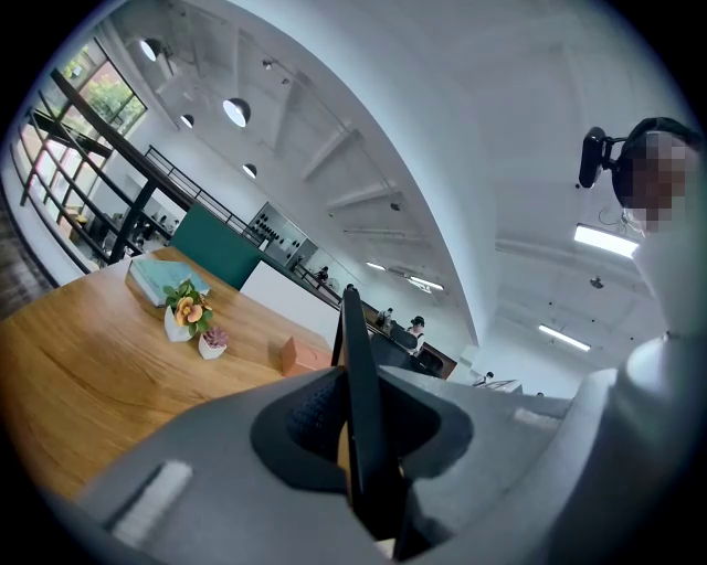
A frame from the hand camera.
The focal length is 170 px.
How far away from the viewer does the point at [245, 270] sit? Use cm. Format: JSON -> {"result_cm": 75.3}
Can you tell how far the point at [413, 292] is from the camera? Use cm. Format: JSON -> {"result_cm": 566.8}
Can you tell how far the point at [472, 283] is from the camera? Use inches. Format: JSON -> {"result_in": 90.4}
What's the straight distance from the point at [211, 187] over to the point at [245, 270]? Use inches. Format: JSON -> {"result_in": 225.6}
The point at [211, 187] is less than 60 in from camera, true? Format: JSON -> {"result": false}
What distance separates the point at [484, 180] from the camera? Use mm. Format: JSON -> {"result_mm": 1762}
